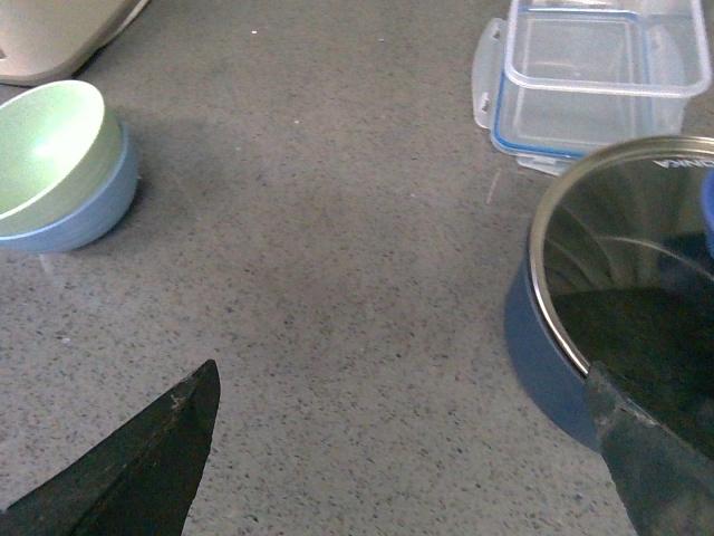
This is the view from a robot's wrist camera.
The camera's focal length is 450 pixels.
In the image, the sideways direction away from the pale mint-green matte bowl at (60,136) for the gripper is right.
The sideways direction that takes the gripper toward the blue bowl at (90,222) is left.
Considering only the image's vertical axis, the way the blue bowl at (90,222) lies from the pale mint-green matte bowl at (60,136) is down.
